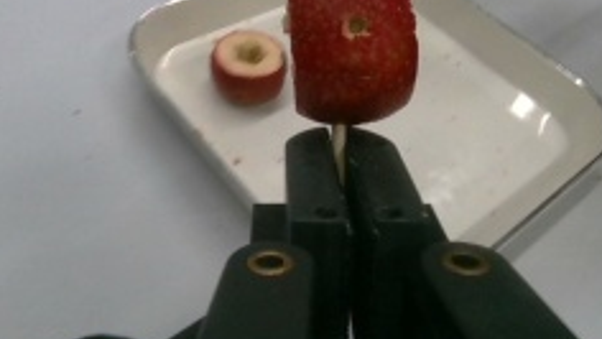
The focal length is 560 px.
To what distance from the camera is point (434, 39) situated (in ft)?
0.85

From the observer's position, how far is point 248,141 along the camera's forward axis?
20.1cm

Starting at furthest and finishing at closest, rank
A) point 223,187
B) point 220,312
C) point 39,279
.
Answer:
1. point 223,187
2. point 39,279
3. point 220,312

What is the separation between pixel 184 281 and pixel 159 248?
1.4cm

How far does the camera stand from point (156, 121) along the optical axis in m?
0.20

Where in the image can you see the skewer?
(337, 138)

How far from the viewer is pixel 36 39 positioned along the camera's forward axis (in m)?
0.22

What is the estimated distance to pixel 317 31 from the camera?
7.9cm

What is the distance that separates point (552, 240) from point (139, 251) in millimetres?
143

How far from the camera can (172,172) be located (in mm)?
191

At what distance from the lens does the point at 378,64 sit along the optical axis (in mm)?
78

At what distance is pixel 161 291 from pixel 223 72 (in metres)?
0.08

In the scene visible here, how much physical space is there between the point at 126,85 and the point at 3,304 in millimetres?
93

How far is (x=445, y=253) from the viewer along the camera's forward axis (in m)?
0.07

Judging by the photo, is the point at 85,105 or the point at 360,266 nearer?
the point at 360,266

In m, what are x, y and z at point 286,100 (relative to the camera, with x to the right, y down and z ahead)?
(-0.006, -0.027, 0.217)

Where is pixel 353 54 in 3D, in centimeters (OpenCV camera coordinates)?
(0.7, -1.6, 7.7)

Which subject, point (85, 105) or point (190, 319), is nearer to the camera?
point (190, 319)
